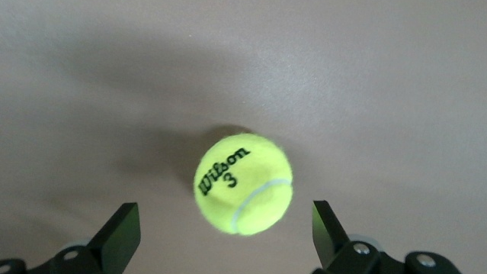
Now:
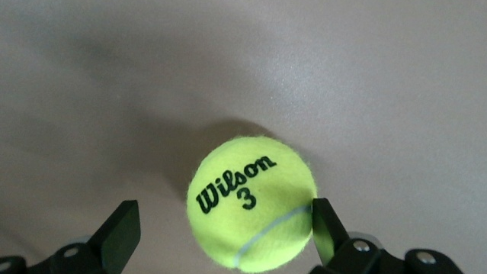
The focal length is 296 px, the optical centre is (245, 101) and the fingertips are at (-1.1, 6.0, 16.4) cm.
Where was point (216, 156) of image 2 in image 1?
[208, 154]
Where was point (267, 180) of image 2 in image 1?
[244, 164]
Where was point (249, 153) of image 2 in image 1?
[230, 147]
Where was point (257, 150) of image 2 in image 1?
[236, 144]
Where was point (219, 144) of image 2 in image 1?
[212, 145]
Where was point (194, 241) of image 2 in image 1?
[203, 218]
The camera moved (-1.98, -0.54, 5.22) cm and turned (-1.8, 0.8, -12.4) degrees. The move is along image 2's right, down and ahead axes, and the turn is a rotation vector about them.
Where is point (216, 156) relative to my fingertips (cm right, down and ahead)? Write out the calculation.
Same point in image 1: (208, 154)
Lens distortion: small
Without the rotation = (208, 154) rotated by (1.8, -0.8, 12.4) degrees = (195, 135)
Disparity in x = 195 - 216 = -21 px
Pixels from centre = 195 - 245 = -50 px
Depth = (focal length × move right - pixels from centre × move ahead) / disparity = (296 × (-1.98) - (-50) × 5.22) / (-21) = (-586.08 - (-261)) / (-21) = -325.08 / (-21) = 15.5 cm
Right of the camera = (x - centre x) × depth / focal length = (216 - 245) × 15.5 / 296 = -1.5 cm
Down from the camera = (y - centre y) × depth / focal length = (156 - 101) × 15.5 / 296 = 2.9 cm
Offset = (right, down, depth) - fingertips = (-1.5, 2.9, 15.5) - (-1.1, 6.0, 16.4) = (-0.4, -3.1, -0.9) cm
Between the fingers? no
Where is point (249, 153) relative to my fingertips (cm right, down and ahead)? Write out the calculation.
Same point in image 1: (230, 147)
Lens distortion: small
Without the rotation = (230, 147) rotated by (1.8, -0.8, 12.4) degrees = (217, 133)
Disparity in x = 217 - 249 = -32 px
Pixels from centre = 217 - 245 = -28 px
Depth = (focal length × move right - pixels from centre × move ahead) / disparity = (296 × (-1.98) - (-28) × 5.22) / (-32) = (-586.08 - (-146.16)) / (-32) = -439.92 / (-32) = 13.7 cm
Right of the camera = (x - centre x) × depth / focal length = (249 - 245) × 13.7 / 296 = 0.2 cm
Down from the camera = (y - centre y) × depth / focal length = (153 - 101) × 13.7 / 296 = 2.4 cm
Offset = (right, down, depth) - fingertips = (0.2, 2.4, 13.7) - (-1.1, 6.0, 16.4) = (1.3, -3.6, -2.7) cm
Between the fingers? no
